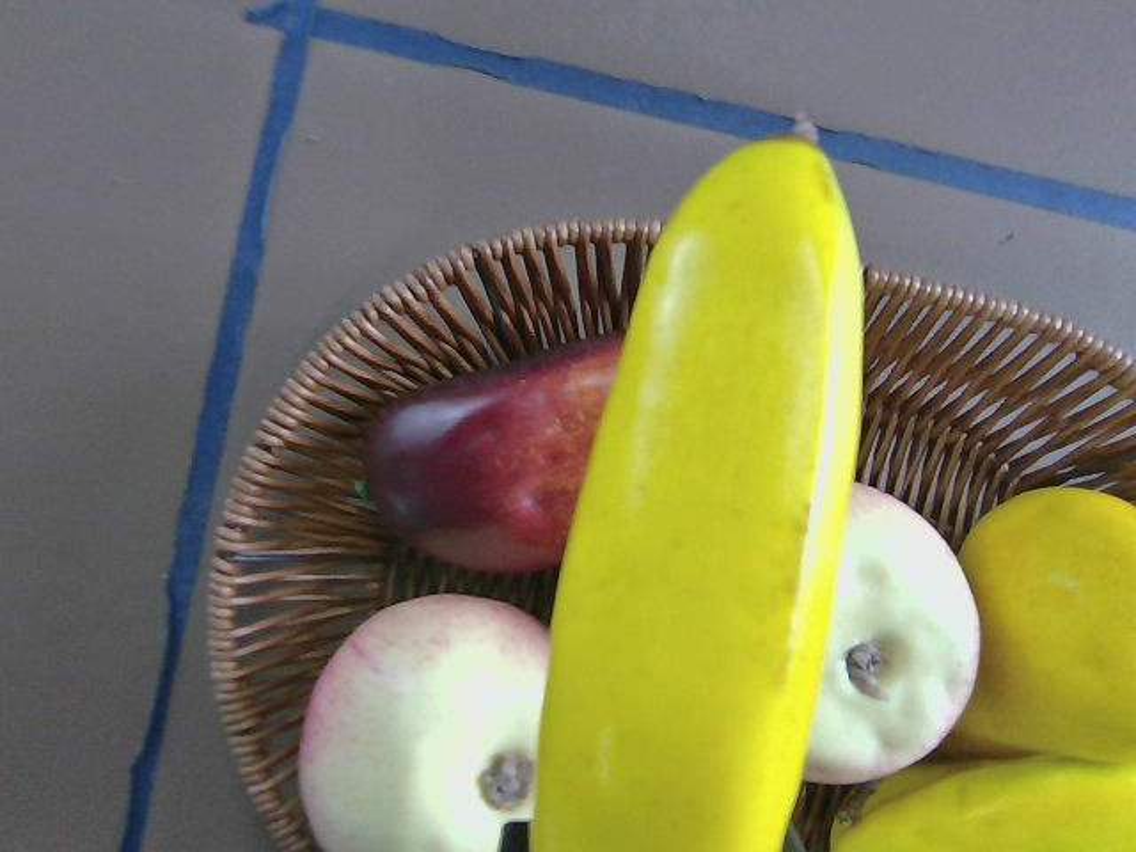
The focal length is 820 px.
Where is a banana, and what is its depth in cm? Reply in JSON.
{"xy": [707, 524], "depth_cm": 11.2}
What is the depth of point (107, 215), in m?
0.27
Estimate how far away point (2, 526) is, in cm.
27.6
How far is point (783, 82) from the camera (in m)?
0.27
